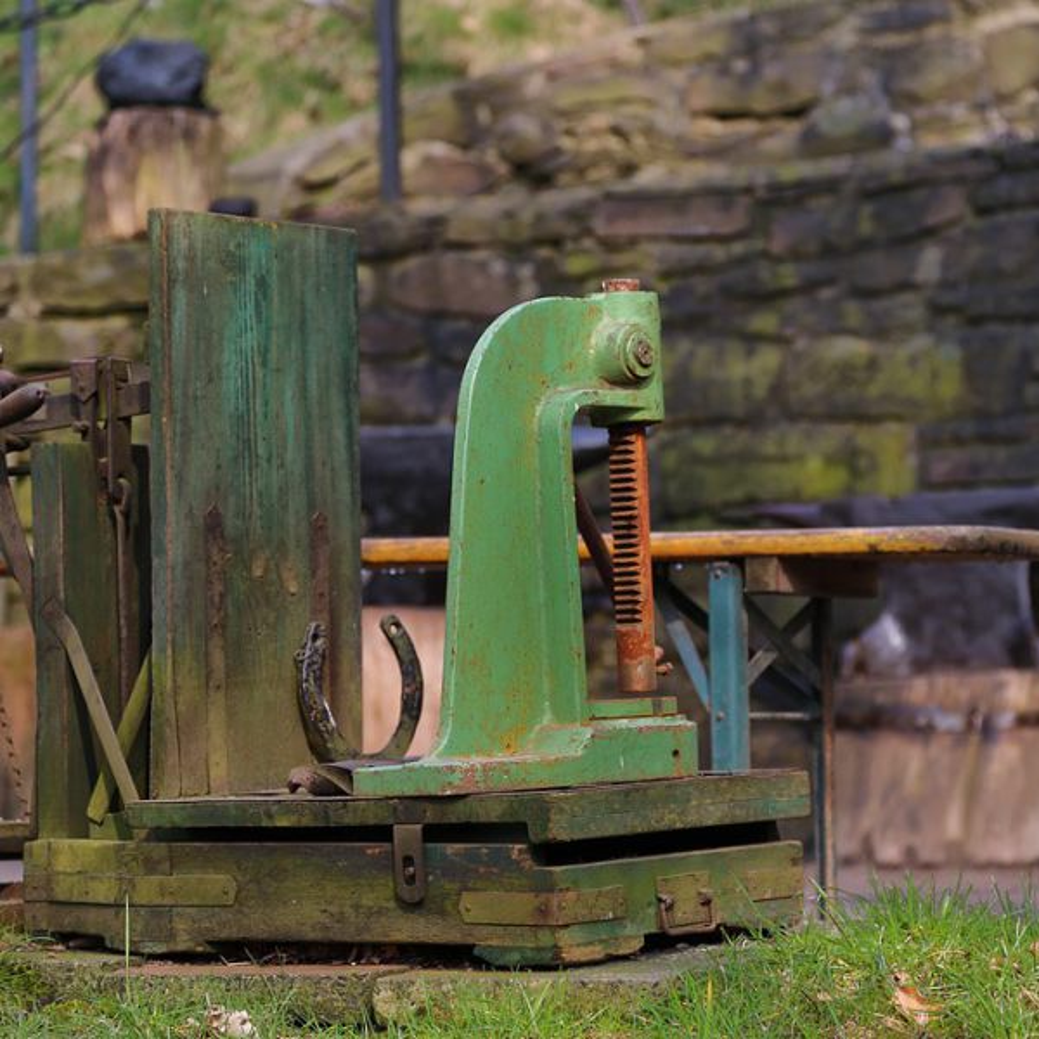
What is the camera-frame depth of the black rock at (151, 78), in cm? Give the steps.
Edges: (94, 73), (209, 72)
Real size parallel to the image plane ≈ 40.1 cm
Size in the image = sqrt((209 - 94)^2 + (73 - 72)^2) = 115 px
Focal length ≈ 4610 px
Depth = focal length * real size / size in the image = 4610 * 40.1 / 115 = 1607.5 cm
